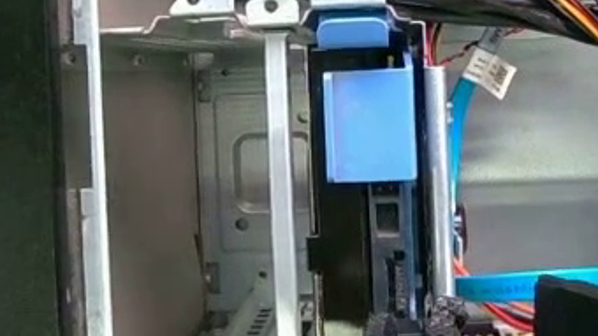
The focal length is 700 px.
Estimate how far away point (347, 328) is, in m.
0.17
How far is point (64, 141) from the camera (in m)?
0.15
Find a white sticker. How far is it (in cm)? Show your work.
Pixel: (488, 69)
Endpoints: (470, 61), (509, 84)
Apparent span = sqrt((509 - 470)^2 + (84 - 61)^2) = 45 px
Physical span: about 1.7 cm
Distance = focal length * physical span / apparent span = 700 * 1.7 / 45 = 26.4 cm
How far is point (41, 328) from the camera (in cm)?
14.7
